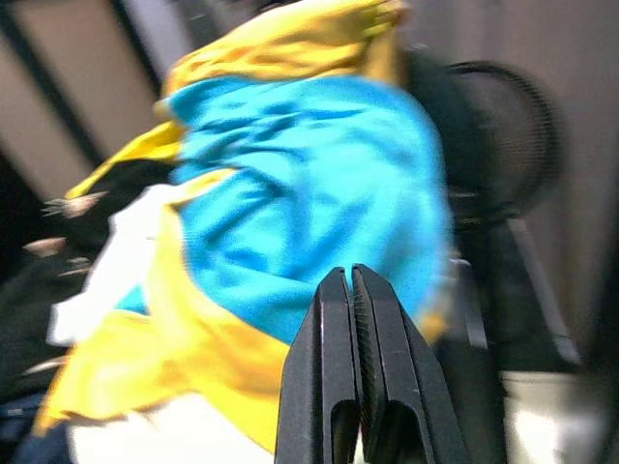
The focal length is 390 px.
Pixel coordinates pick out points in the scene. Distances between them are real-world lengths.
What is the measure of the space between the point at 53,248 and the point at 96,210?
0.040m

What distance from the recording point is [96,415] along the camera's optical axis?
180 mm

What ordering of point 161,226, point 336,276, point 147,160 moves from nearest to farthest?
point 336,276 < point 161,226 < point 147,160

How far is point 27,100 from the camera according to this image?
0.852 m

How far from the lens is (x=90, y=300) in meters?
0.232

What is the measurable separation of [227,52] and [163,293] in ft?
0.732

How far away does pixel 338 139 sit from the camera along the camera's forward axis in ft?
0.751

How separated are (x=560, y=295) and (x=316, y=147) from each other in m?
0.796

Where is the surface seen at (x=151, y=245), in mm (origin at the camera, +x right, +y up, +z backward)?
(-100, -11, -247)

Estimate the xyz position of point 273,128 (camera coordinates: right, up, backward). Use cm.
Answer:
(-2.4, 6.5, -25.9)

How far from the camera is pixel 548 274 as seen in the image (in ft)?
2.715

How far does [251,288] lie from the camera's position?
0.542 feet

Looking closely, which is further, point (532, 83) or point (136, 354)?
point (532, 83)

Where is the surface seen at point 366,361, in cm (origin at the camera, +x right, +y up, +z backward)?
(1.1, -2.6, -7.7)

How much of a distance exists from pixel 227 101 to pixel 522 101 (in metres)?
0.580

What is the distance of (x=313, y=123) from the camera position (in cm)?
25.1

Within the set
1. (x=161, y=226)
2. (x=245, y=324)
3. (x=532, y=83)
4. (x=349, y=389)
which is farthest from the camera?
(x=532, y=83)

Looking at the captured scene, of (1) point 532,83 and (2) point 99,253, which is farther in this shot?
(1) point 532,83

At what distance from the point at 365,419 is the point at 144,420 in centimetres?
14.3

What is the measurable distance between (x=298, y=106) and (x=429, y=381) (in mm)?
223

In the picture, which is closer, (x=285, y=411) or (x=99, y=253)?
(x=285, y=411)

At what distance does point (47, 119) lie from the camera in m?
0.874

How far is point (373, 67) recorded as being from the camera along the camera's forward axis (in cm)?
32.3
